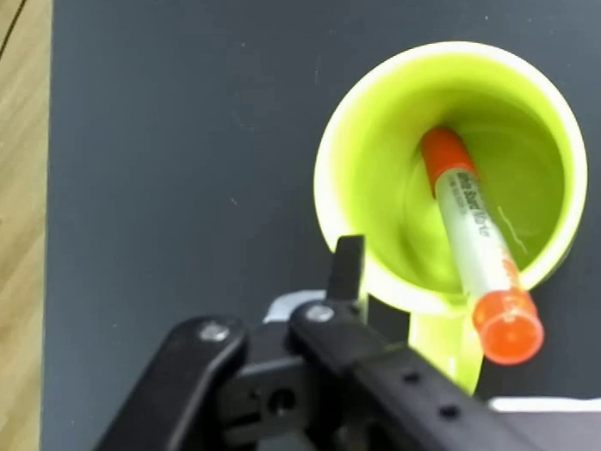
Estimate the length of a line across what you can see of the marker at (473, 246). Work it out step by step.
Actual size ≈ 1.6 cm
Endpoints: (453, 254), (503, 236)
Size in the image = √((503 - 453)² + (254 - 236)²) = 53 px
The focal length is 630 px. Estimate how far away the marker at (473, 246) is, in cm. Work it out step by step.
Distance from the camera = focal length · actual size / size in the image = 630 · 1.6 / 53 = 19.0 cm
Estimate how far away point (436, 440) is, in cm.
8.1
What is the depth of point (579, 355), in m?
0.271
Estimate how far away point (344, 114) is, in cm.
20.8
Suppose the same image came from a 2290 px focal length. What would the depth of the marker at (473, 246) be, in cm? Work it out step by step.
Distance from the camera = focal length · actual size / size in the image = 2290 · 1.6 / 53 = 69.1 cm
